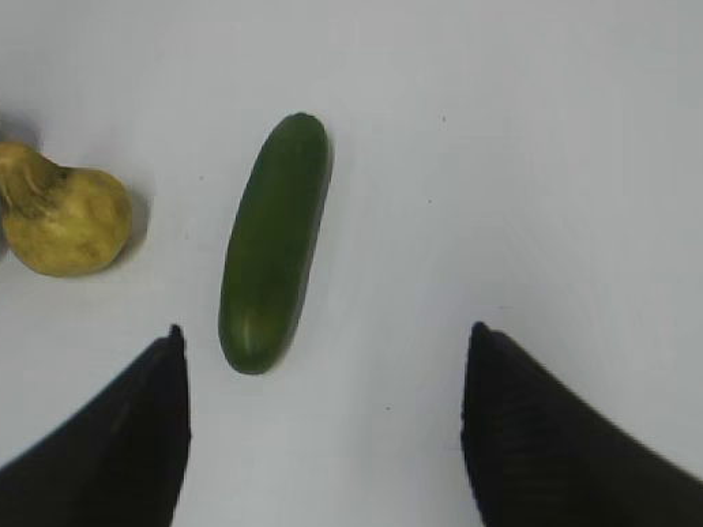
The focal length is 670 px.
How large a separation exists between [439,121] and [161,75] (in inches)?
8.45

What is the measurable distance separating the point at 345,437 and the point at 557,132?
0.255 m

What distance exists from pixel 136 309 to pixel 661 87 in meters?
0.391

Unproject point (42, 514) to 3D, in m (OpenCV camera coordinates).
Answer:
(-0.031, 0.025, 0.068)

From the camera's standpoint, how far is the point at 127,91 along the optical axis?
497 mm

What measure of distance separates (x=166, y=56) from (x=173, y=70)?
0.016 metres

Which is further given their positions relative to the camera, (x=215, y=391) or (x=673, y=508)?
(x=215, y=391)

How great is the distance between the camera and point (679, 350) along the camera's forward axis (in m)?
0.389

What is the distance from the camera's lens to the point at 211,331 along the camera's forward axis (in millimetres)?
406

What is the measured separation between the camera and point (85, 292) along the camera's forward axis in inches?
16.56

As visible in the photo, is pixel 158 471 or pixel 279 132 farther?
pixel 279 132

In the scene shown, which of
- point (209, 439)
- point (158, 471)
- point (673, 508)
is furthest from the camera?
point (209, 439)

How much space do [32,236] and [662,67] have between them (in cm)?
44.2

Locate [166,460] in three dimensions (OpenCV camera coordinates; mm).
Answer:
(-29, 31, 105)

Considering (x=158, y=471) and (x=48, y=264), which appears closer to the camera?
(x=158, y=471)

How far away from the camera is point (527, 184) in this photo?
447 millimetres

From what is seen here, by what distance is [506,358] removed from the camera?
0.106 metres

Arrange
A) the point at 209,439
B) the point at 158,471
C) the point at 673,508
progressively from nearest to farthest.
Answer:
the point at 673,508, the point at 158,471, the point at 209,439

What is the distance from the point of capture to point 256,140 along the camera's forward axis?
473mm

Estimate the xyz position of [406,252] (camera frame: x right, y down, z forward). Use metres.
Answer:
(0.035, -0.007, 0.426)

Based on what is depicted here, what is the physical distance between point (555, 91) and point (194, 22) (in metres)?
0.285

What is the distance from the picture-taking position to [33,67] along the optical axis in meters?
0.509

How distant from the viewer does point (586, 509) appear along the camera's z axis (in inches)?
2.90
